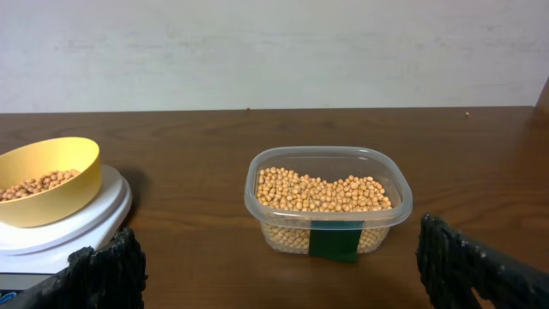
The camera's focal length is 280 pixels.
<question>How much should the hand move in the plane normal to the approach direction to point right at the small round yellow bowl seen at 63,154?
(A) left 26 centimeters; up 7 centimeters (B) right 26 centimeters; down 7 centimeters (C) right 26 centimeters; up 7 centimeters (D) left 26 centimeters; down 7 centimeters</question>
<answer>D</answer>
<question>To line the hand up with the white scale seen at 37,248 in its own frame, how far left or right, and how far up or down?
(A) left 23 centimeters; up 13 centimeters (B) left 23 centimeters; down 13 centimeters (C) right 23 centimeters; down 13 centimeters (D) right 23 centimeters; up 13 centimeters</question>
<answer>B</answer>
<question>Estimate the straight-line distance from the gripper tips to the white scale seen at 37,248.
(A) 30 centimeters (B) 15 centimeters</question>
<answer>A</answer>
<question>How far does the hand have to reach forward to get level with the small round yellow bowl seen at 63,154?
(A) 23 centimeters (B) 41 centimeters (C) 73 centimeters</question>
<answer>A</answer>
